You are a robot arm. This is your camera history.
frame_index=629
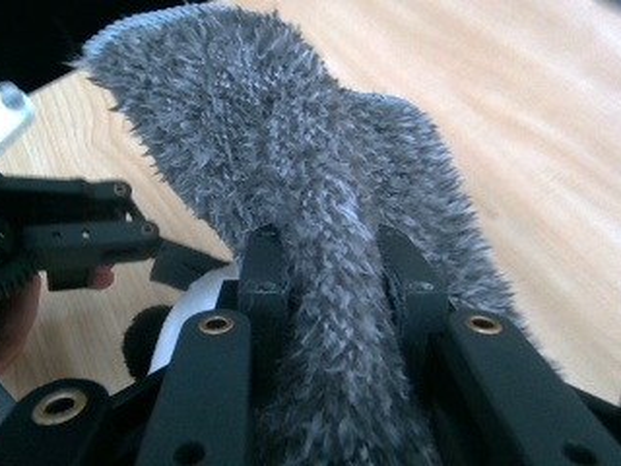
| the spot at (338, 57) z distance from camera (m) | 0.326 |
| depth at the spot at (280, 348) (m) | 0.076 |
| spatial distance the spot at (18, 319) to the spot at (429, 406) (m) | 0.177 |
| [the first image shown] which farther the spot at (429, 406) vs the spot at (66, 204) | spot at (66, 204) |
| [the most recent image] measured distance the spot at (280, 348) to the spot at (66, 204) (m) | 0.132 |
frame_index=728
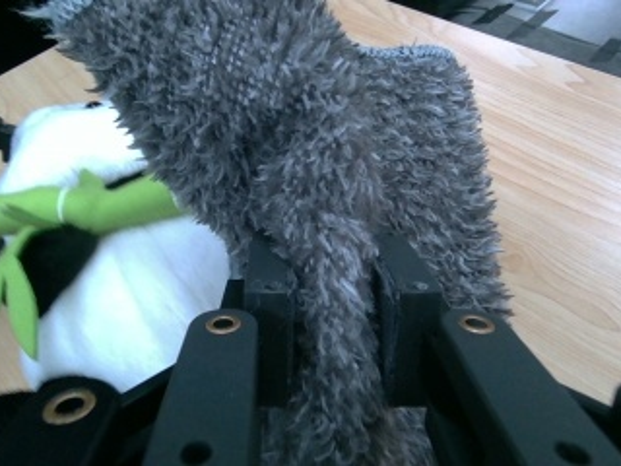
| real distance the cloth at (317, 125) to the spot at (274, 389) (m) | 0.054 |
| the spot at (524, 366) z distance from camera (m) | 0.063 |
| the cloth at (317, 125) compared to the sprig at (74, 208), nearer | cloth |
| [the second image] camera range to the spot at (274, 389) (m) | 0.076 |
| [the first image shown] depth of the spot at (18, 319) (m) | 0.174 |
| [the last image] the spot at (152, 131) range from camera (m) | 0.089 |
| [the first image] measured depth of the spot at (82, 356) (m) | 0.239 |
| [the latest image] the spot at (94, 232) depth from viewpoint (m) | 0.158 |
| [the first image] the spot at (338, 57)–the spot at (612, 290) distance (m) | 0.236 |
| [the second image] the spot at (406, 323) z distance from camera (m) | 0.077 |
